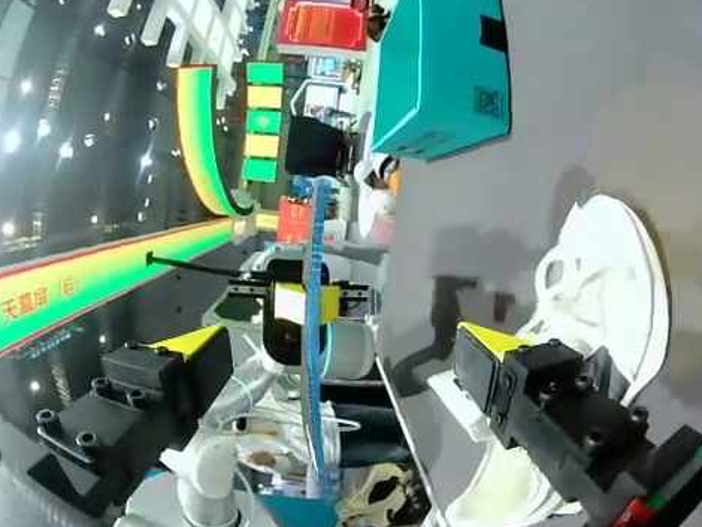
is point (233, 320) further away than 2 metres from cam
Yes.
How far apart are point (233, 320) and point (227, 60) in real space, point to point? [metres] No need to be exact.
Roughly 7.0 metres.
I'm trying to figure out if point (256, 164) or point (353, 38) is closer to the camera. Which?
Point (353, 38).
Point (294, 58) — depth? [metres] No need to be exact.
Roughly 6.9 metres.
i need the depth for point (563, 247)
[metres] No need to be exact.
Roughly 0.2 metres.
